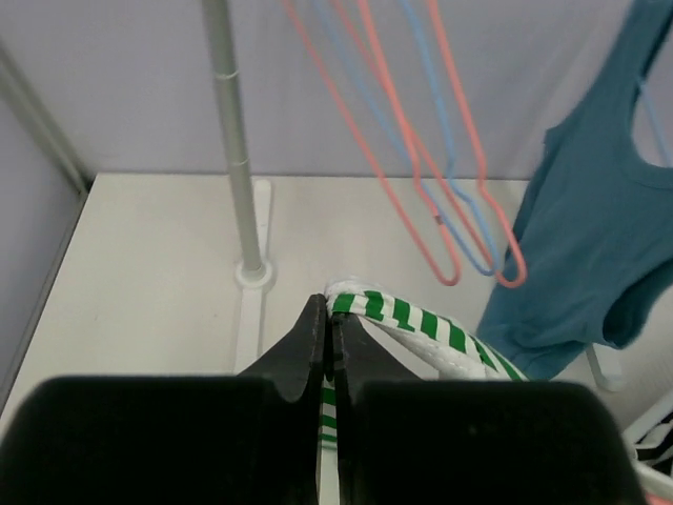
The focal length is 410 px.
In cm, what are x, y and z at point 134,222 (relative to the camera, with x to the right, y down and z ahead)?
(-33.7, -5.6, 67.4)

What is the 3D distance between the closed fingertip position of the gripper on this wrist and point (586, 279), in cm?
42.2

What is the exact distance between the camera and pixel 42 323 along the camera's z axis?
57.3 cm

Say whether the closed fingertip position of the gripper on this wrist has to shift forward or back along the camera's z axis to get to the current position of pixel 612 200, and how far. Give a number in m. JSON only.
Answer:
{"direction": "forward", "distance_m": 0.290}

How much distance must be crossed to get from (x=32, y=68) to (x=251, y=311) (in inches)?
17.78

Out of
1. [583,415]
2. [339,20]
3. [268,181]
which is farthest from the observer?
[268,181]

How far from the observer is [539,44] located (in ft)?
1.789

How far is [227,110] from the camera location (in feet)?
1.182

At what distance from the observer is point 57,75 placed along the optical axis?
1.863ft

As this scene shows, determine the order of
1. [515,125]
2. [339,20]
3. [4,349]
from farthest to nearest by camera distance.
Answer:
[515,125]
[4,349]
[339,20]

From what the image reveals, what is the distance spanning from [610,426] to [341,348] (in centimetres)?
6.7

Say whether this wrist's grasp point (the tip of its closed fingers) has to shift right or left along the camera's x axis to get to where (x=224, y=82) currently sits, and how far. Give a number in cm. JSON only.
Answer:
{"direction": "left", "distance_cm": 9.2}

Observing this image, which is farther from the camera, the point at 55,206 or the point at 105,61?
the point at 55,206

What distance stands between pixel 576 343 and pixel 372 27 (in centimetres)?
47.0

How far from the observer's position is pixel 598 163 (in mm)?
470

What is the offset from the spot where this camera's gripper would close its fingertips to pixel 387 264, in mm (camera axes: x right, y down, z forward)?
(81, -6, 510)

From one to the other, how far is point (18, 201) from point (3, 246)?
0.071 m

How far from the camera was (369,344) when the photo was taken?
99 mm

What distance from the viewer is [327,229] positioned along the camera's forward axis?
0.689 meters

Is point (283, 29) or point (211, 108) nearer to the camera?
point (283, 29)

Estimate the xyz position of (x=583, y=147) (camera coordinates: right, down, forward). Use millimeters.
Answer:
(306, -135, 507)

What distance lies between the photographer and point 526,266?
1.943 feet

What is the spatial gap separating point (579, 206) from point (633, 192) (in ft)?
0.281

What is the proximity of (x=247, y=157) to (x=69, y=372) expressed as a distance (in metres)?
0.387

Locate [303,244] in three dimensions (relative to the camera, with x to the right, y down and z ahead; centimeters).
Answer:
(-5.7, -1.9, 67.1)

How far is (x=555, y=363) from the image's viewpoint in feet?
1.787

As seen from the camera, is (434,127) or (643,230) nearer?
(643,230)
